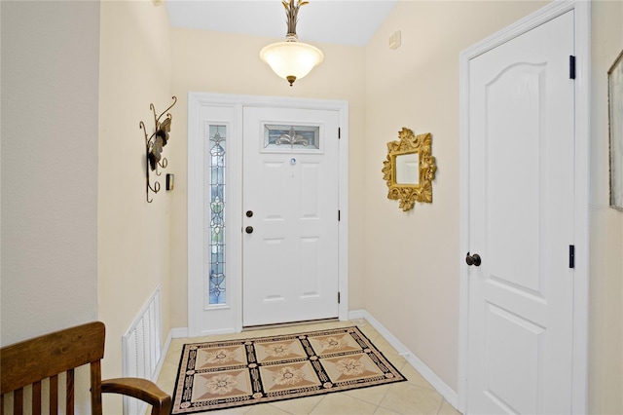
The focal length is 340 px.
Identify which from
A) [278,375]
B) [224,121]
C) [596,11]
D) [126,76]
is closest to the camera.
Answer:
[596,11]

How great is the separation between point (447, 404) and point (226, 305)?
77.8 inches

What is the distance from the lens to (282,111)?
10.8ft

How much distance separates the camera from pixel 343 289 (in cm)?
347

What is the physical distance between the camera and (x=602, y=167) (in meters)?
1.29

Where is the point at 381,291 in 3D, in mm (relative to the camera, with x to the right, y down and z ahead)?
(645, 780, 3193)

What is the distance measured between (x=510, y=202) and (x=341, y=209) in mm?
1866

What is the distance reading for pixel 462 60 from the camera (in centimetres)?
204

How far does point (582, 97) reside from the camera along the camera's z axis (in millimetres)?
1349

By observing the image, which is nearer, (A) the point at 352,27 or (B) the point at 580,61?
(B) the point at 580,61

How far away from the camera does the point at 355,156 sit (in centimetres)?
349

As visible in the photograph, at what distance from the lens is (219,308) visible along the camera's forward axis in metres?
3.19

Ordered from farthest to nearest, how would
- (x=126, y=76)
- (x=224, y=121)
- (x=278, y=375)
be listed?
1. (x=224, y=121)
2. (x=278, y=375)
3. (x=126, y=76)

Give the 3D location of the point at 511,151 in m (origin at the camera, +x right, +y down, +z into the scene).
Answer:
(0.99, -0.28, 1.71)

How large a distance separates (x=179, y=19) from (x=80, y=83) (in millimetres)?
2137

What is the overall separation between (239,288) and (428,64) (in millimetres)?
2441

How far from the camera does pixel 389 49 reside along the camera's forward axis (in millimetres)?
2971

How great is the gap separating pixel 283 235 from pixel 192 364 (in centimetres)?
133

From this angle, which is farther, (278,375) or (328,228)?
(328,228)

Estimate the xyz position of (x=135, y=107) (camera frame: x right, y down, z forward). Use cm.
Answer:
(-95, -54, 186)

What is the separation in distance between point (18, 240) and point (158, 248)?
58.9 inches

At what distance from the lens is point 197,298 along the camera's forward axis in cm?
311

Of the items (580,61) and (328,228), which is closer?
(580,61)
